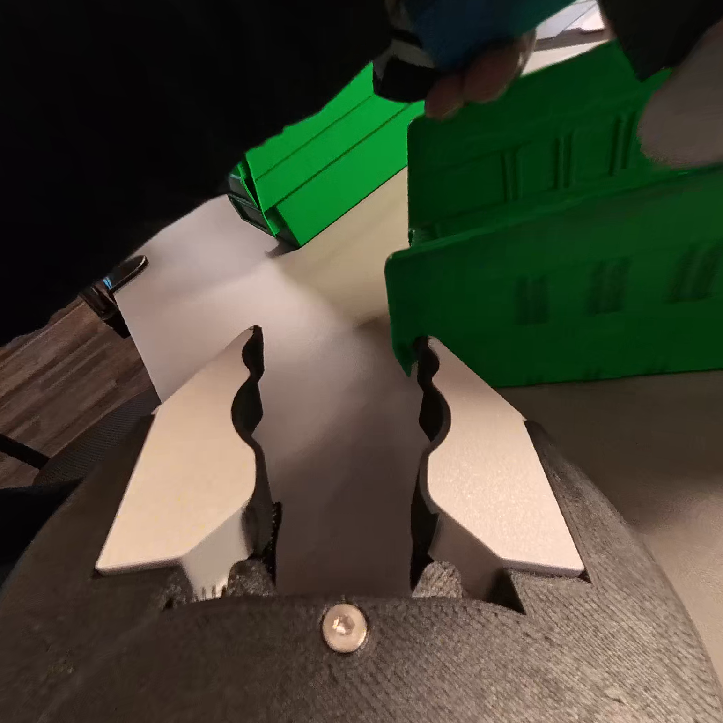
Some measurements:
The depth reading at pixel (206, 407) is 9.2 cm.
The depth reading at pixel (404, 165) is 39.8 cm.
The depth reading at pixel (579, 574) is 6.3 cm.
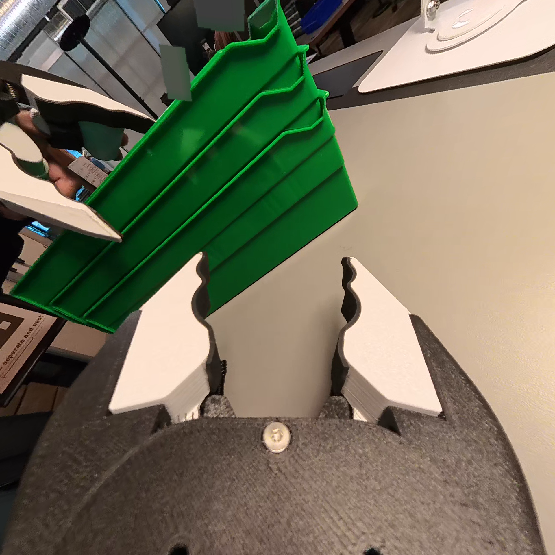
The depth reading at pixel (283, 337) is 20.0 cm.
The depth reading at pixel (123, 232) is 17.8 cm.
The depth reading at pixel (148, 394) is 6.2 cm.
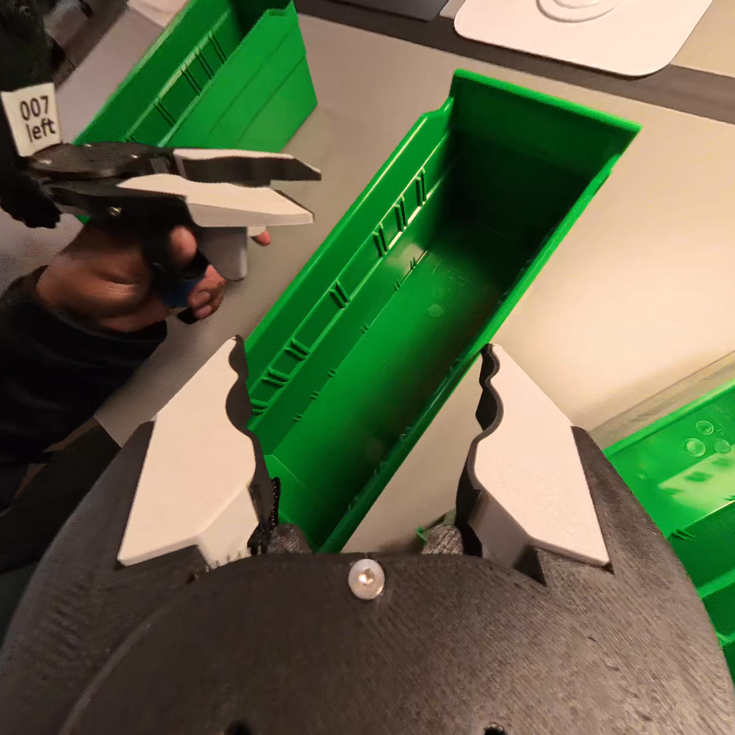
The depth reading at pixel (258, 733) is 3.7 cm.
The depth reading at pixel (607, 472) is 7.4 cm.
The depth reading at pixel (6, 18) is 14.2 cm.
